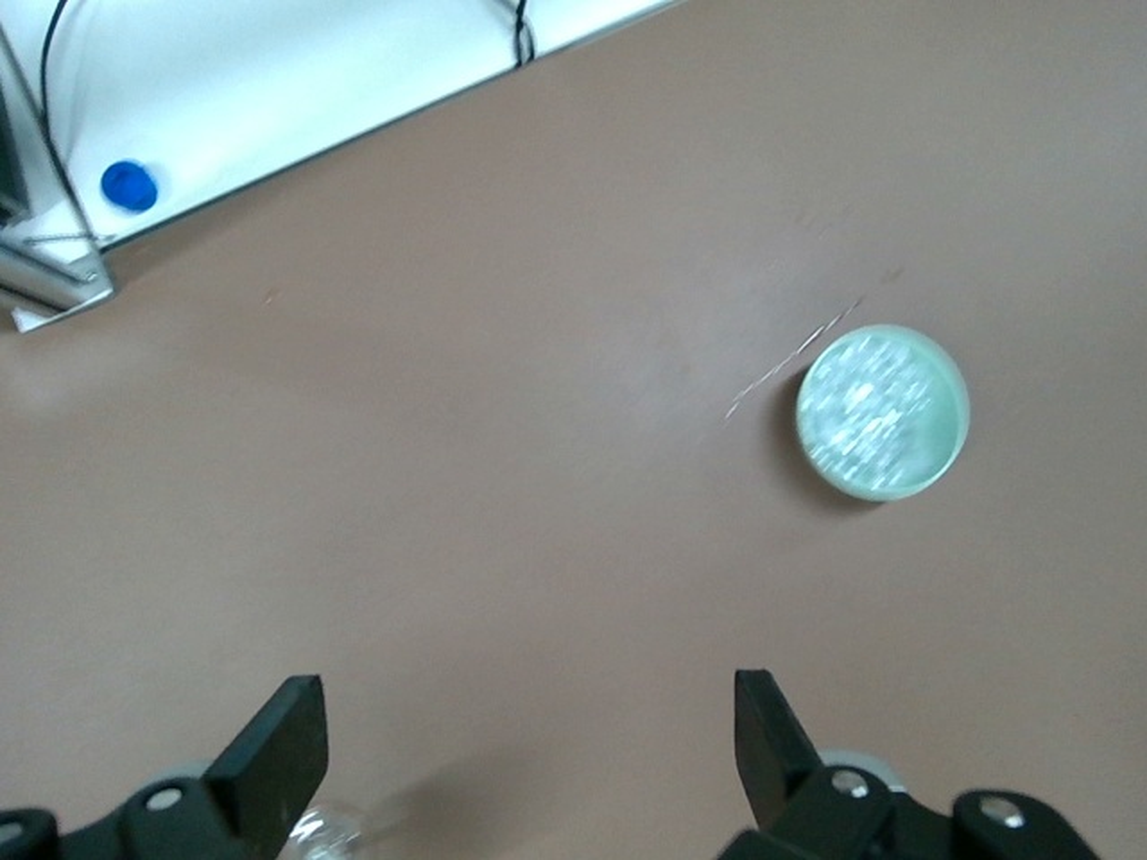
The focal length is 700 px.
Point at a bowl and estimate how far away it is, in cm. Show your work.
Location: (882, 409)
Edge pixels: (820, 476), (944, 351)
Size in pixels = √((944 − 820)² + (476 − 351)²) = 176 px
Physical size ≈ 14.6 cm
Distance from the camera = focal length × physical size ÷ size in pixels = 700 × 14.6 ÷ 176 = 58.1 cm
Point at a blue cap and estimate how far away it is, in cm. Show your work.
Location: (124, 183)
Edge pixels: (105, 174), (156, 199)
Size in pixels = √((156 − 105)² + (199 − 174)²) = 57 px
Physical size ≈ 4.7 cm
Distance from the camera = focal length × physical size ÷ size in pixels = 700 × 4.7 ÷ 57 = 57.7 cm
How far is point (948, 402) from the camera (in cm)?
56.1
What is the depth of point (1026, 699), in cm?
58.3
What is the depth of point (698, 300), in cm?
61.0
